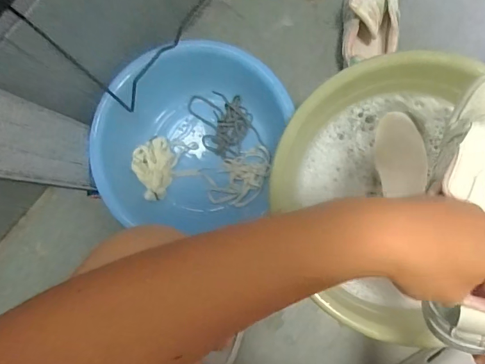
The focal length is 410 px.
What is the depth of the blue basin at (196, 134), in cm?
70.7
